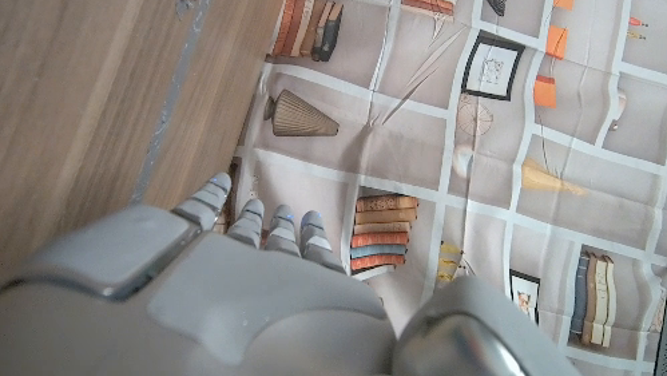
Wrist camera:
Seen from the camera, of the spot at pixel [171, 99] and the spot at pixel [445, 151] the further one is the spot at pixel [445, 151].
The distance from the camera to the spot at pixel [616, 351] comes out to 59.9cm.
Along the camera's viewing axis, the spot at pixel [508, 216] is 56.0cm out.
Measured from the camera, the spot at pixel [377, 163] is 54.4cm away.
